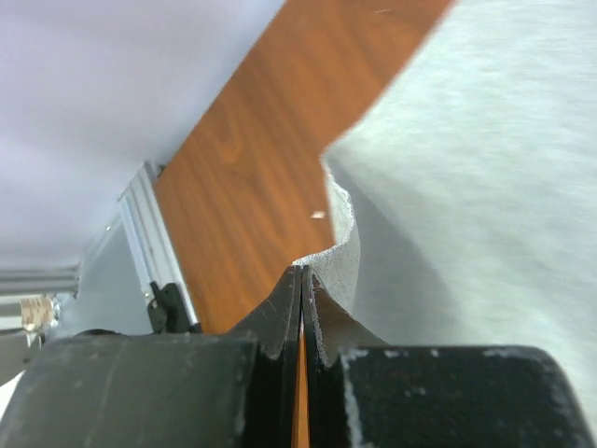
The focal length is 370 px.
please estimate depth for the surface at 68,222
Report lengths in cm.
about 58.3 centimetres
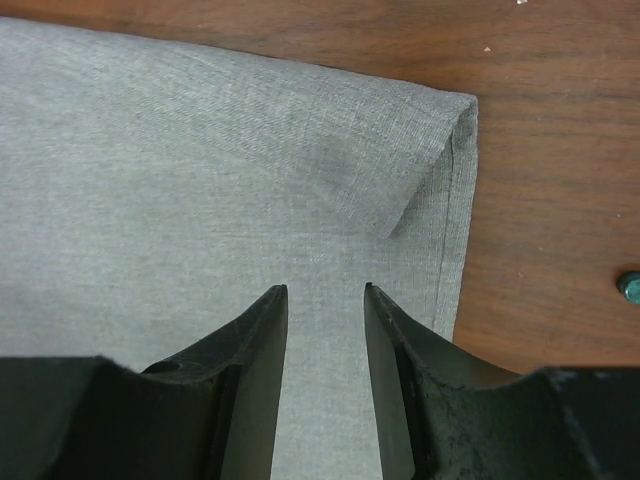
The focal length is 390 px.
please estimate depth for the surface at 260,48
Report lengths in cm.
about 16.9 centimetres
